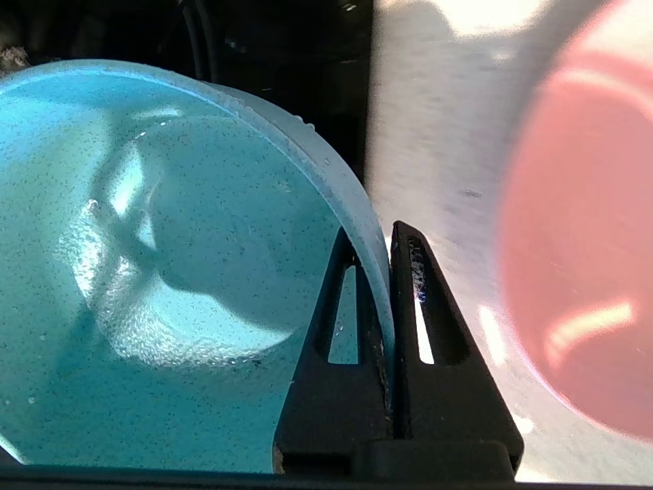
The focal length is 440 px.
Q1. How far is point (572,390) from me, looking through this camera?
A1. about 191 mm

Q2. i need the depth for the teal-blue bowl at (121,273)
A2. about 185 mm

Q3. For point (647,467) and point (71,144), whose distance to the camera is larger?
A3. point (647,467)

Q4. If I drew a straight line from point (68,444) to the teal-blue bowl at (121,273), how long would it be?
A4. about 66 mm

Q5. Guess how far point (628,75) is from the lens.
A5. about 169 mm

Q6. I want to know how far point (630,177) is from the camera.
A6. about 174 mm

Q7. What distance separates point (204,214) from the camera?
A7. about 175 mm

